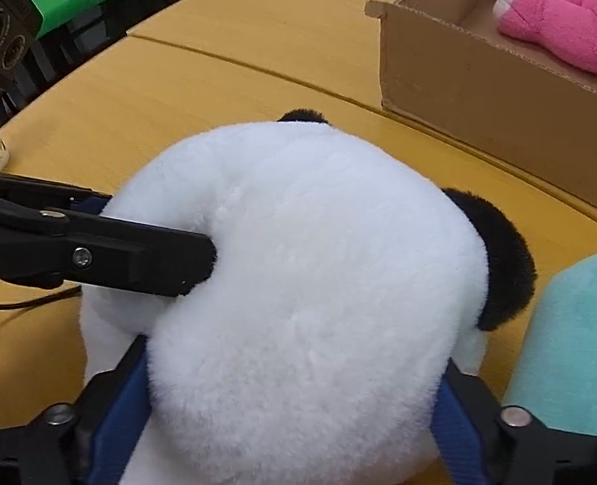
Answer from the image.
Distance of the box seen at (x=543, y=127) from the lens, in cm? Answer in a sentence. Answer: The distance from the camera to the box seen at (x=543, y=127) is 20.9 centimetres.
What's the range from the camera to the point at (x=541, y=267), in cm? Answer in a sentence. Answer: Looking through the camera, the point at (x=541, y=267) is about 20.8 centimetres away.
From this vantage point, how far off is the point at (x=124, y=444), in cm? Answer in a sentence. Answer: Looking through the camera, the point at (x=124, y=444) is about 8.0 centimetres away.
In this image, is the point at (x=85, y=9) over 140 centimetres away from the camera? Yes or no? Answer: no
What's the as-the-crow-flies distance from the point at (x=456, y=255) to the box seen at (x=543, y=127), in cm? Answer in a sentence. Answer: From the point at (x=456, y=255) to the box seen at (x=543, y=127) it is 17.2 centimetres.
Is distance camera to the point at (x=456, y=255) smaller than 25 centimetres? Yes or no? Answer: yes
